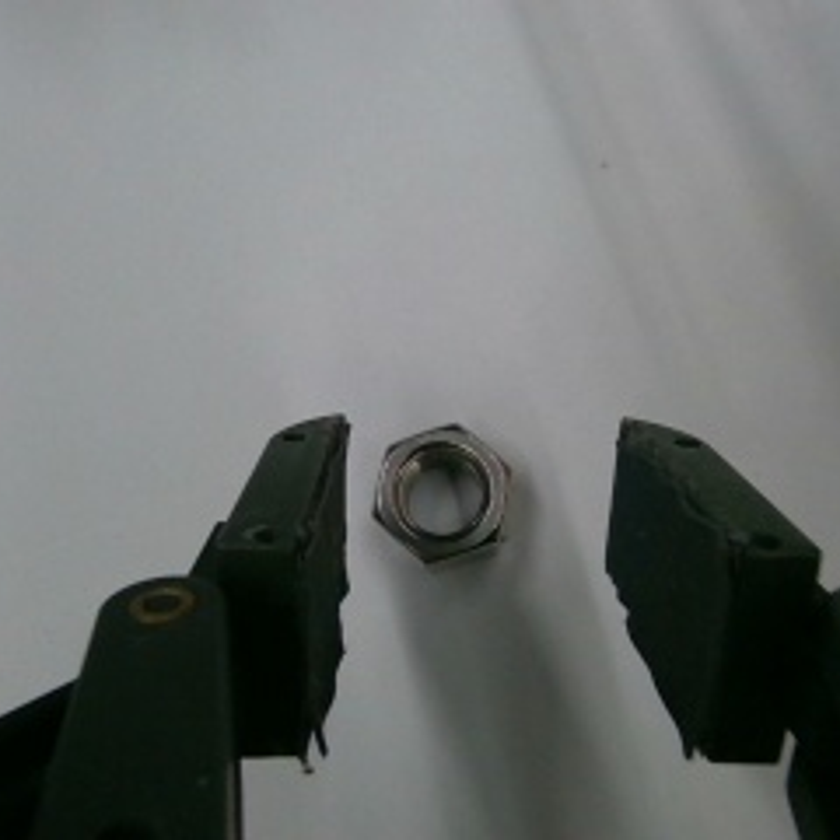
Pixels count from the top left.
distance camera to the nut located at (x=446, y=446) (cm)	12
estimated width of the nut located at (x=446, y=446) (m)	0.02
